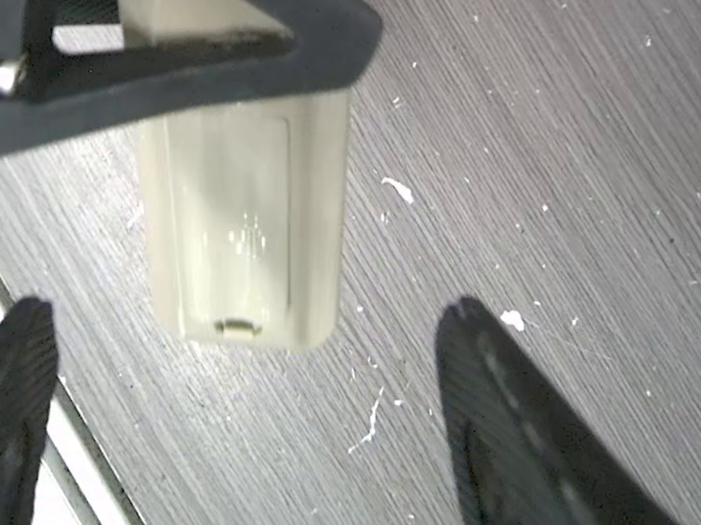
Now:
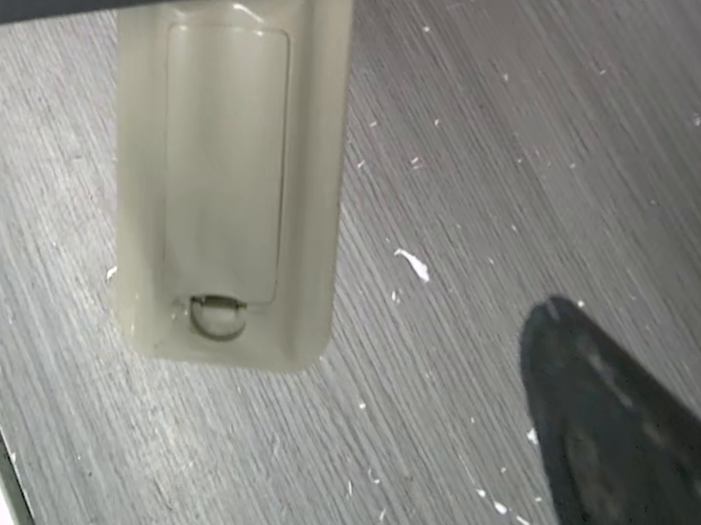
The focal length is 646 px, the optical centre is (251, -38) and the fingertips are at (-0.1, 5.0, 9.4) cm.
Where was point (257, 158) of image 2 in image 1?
[267, 212]
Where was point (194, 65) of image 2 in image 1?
[202, 140]
